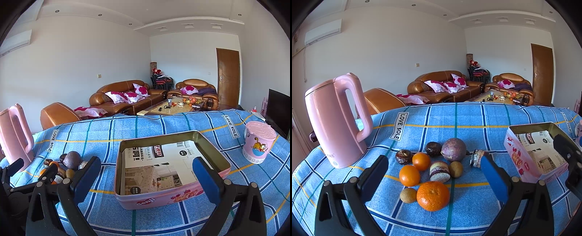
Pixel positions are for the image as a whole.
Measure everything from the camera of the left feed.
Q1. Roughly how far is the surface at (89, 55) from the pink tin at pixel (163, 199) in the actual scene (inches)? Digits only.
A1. 113.3

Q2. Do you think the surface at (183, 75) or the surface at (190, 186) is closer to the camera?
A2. surface at (190, 186)

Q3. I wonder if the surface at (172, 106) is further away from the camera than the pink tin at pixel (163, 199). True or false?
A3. true

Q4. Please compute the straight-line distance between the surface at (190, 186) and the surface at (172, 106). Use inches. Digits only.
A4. 65.3

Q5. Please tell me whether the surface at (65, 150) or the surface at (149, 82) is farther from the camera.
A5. surface at (149, 82)

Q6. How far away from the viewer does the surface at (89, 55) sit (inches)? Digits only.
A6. 78.3

